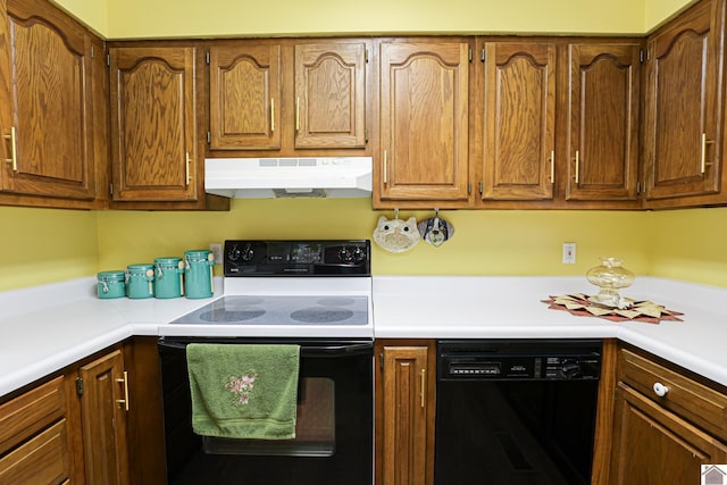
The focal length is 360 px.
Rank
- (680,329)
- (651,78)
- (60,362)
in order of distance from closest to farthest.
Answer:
1. (60,362)
2. (680,329)
3. (651,78)

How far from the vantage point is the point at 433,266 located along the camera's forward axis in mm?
1899

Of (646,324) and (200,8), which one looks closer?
(646,324)

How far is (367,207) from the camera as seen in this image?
189 cm

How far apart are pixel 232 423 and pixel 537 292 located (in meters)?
1.54

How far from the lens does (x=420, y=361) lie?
129 cm

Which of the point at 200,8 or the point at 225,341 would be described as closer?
the point at 225,341

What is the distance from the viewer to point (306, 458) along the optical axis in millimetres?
1289

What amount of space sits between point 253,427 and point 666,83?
2.10 metres

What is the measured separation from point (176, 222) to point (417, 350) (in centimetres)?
146

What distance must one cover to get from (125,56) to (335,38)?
95 centimetres

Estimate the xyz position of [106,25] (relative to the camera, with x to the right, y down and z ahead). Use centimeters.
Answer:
(-115, -97, 159)

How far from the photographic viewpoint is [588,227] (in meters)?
1.88

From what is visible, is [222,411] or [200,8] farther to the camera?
[200,8]

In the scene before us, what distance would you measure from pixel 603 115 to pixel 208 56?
5.79ft

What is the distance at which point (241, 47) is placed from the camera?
5.17ft

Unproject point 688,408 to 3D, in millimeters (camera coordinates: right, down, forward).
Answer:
(933, 475, 1021)

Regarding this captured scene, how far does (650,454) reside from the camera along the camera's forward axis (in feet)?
3.74

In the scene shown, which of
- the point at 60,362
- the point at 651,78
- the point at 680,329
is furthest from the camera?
the point at 651,78

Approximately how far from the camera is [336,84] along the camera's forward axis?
5.11 ft

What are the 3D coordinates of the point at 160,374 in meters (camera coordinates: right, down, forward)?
(-0.75, 0.49, 1.32)

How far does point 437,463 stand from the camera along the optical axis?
1308 millimetres

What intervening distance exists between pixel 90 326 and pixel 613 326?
1.89 meters
